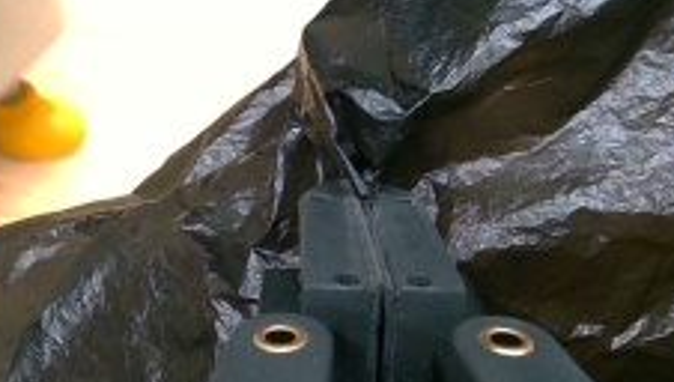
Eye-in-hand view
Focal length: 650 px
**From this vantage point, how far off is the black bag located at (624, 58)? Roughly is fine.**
12 cm

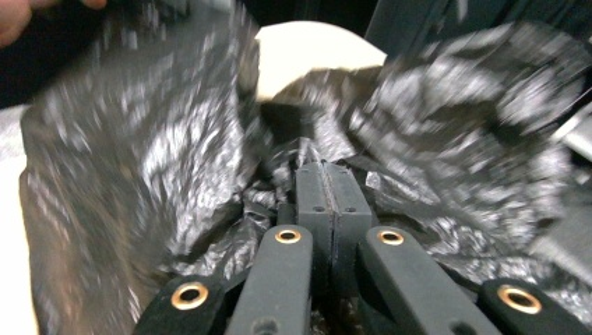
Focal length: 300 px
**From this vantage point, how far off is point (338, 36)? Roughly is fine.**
22 cm

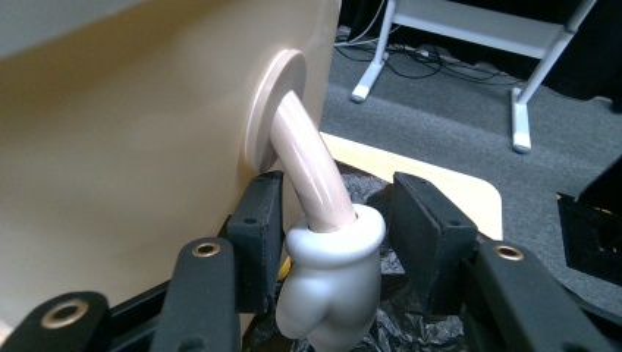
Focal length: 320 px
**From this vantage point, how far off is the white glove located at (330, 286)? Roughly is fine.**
8 cm

